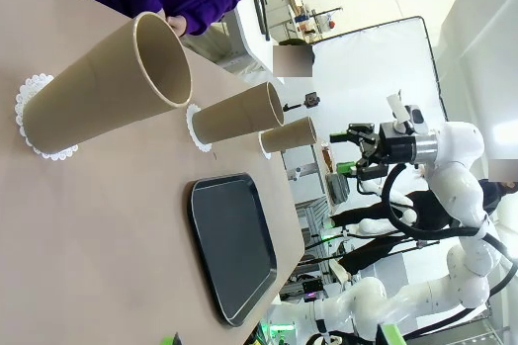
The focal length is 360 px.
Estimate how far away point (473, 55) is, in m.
3.290
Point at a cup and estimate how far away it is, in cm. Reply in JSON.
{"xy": [132, 78], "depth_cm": 22.6}
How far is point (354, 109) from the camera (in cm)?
329.6
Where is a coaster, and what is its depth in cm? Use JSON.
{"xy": [36, 83], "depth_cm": 28.4}
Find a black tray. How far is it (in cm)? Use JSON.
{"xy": [228, 224], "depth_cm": 69.1}
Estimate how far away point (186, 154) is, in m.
0.595
